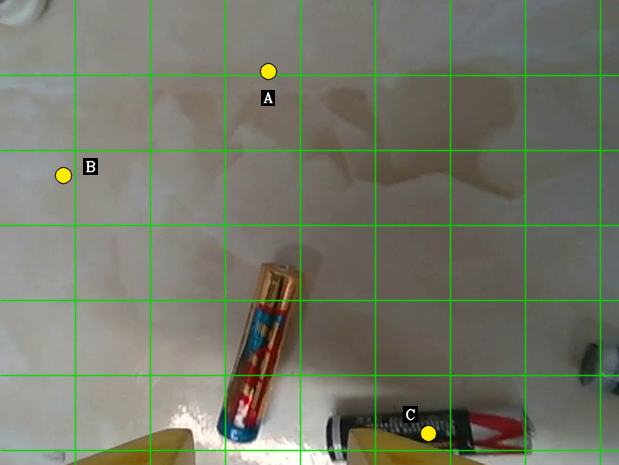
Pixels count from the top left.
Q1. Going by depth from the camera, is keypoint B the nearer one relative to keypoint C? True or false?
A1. false

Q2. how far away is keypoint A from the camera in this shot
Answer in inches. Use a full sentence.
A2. Along the camera's viewing axis, keypoint A is 5.1 in out.

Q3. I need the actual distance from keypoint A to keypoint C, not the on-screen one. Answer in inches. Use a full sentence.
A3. Measured in 3D, the distance from keypoint A to keypoint C is 3.5 in.

